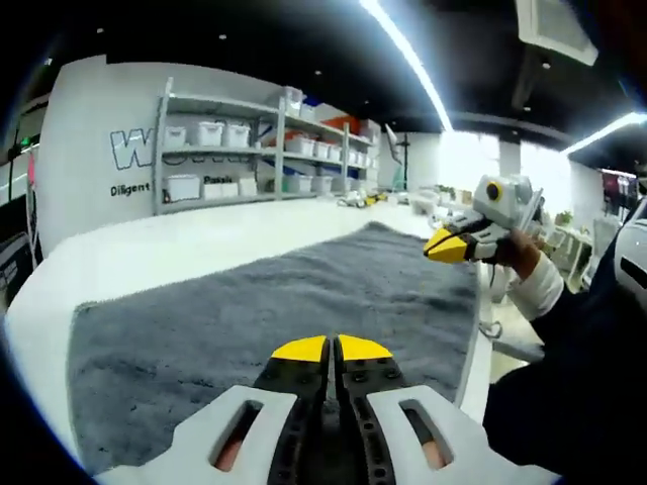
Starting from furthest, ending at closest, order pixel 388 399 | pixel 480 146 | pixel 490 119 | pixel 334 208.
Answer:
pixel 480 146, pixel 490 119, pixel 334 208, pixel 388 399

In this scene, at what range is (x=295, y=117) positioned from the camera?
260.5 centimetres

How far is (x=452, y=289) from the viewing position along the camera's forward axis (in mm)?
273

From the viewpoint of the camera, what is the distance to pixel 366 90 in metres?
3.380

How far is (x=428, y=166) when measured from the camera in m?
5.067

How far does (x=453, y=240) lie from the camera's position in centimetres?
22.5

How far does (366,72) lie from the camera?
2727 mm

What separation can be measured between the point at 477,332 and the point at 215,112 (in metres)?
2.989

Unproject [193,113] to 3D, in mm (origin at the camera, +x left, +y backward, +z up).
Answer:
(1653, -1916, 1587)

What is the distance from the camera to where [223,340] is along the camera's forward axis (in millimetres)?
160

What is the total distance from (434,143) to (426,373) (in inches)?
242.22

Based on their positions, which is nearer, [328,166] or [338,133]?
[338,133]

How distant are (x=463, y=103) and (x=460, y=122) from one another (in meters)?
0.998

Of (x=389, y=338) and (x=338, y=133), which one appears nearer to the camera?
(x=389, y=338)

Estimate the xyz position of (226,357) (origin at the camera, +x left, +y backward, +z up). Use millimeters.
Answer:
(80, -140, -92)

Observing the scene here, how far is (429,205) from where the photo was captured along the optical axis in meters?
1.050

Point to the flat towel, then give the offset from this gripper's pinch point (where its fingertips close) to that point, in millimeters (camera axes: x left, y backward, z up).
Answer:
(253, 313), offset (74, -81, -24)

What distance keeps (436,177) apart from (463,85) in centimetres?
271.8
